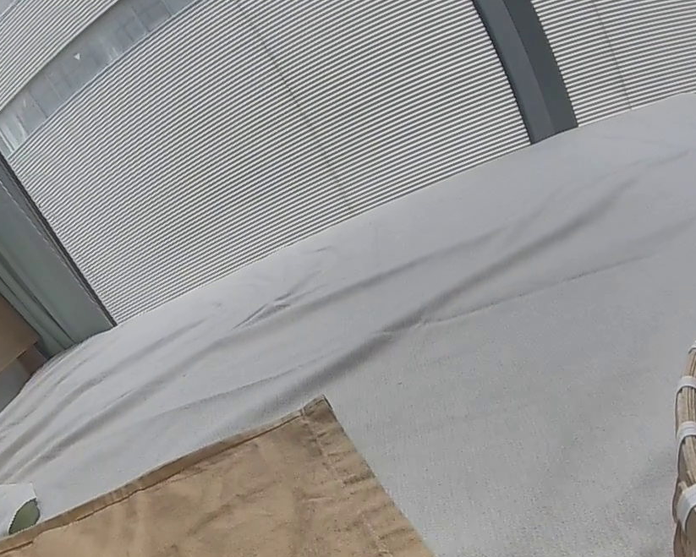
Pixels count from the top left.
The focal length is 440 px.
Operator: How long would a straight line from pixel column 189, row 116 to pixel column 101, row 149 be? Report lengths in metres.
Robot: 0.288 metres
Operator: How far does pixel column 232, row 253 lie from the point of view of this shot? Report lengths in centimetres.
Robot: 124.9 centimetres
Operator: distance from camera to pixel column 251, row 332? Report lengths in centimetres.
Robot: 60.7 centimetres
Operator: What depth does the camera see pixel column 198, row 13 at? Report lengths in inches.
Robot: 42.0 inches
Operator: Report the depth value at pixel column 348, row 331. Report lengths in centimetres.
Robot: 49.0 centimetres
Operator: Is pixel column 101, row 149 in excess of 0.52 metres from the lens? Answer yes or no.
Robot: yes
